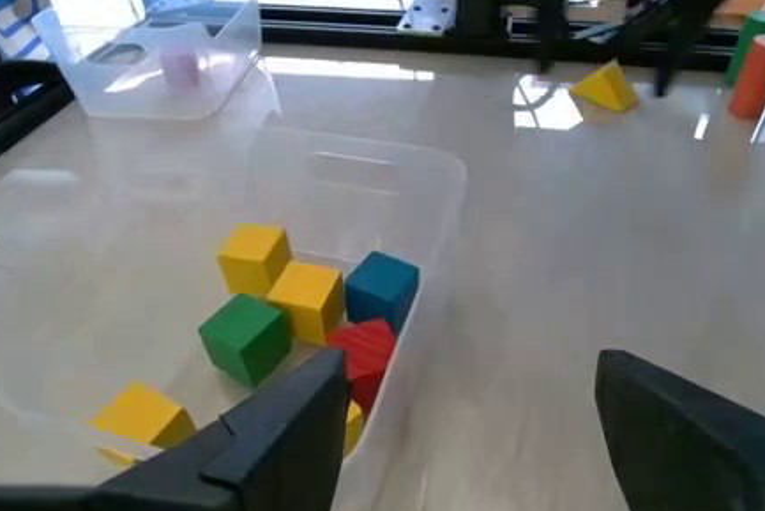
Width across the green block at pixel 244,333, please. About 4.1 cm
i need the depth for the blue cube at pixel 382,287 About 29.4 cm
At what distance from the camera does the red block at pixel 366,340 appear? About 26.9 cm
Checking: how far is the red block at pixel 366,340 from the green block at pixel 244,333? About 5.9 cm
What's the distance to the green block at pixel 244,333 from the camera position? About 27.3 cm
